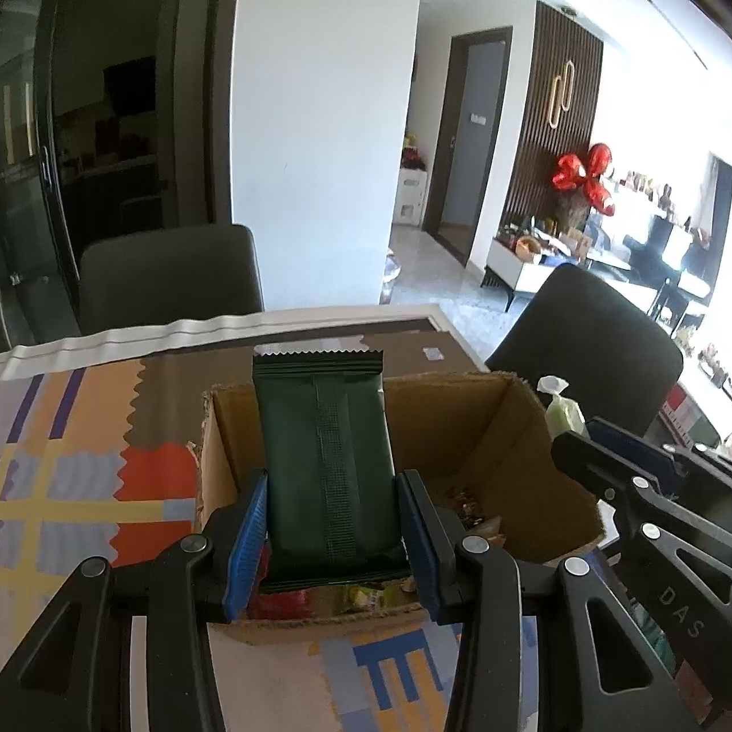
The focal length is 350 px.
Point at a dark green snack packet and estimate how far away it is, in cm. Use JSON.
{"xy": [332, 507], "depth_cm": 10.8}
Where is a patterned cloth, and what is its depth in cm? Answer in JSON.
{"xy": [78, 463], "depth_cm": 32.2}
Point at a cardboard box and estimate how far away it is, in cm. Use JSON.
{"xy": [473, 430], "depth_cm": 28.6}
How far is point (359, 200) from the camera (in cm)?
114.6
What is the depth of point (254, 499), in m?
0.10
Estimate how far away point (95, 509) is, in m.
0.29
